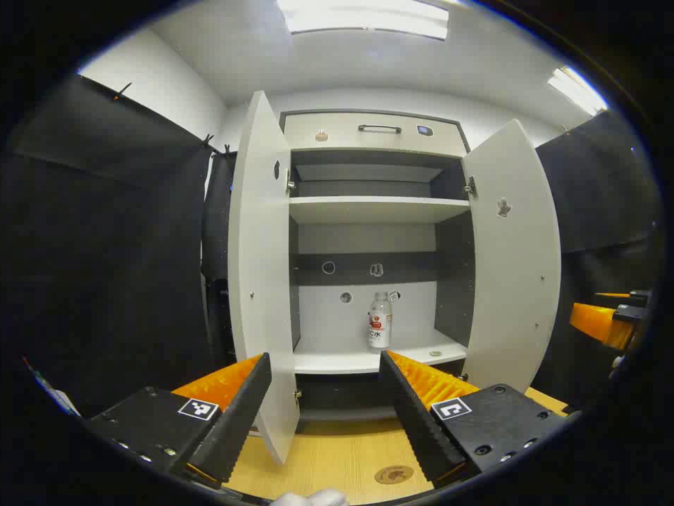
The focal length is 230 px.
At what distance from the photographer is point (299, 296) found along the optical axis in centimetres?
69.6

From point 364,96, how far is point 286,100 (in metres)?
0.592

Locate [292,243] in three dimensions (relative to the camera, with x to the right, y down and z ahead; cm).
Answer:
(-11.8, -2.9, 58.5)

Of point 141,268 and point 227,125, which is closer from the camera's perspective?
point 141,268

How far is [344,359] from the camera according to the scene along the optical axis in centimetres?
51.0

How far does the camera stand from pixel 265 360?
0.441 feet

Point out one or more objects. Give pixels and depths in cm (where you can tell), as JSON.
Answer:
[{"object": "wooden table", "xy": [334, 450]}, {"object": "dark handle", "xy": [379, 128], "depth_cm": 47.6}, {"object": "white cabinet", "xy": [368, 362], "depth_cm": 48.9}, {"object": "round brown coaster", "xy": [394, 474]}, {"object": "small clear bottle", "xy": [380, 320]}]

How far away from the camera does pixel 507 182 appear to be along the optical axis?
0.331 m

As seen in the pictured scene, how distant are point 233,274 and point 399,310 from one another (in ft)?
2.018

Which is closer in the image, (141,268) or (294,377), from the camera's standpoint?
(294,377)

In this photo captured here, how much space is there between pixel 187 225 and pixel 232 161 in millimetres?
481

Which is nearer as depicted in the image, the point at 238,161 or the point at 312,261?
the point at 238,161

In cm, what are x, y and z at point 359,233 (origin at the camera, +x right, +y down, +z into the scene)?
(7.4, -7.1, 71.8)

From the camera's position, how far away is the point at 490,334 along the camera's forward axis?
38.3 cm

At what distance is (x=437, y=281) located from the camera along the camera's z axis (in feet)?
2.337

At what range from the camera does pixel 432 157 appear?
19.71 inches

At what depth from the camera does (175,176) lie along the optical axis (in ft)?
2.354

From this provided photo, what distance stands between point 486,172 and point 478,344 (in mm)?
455
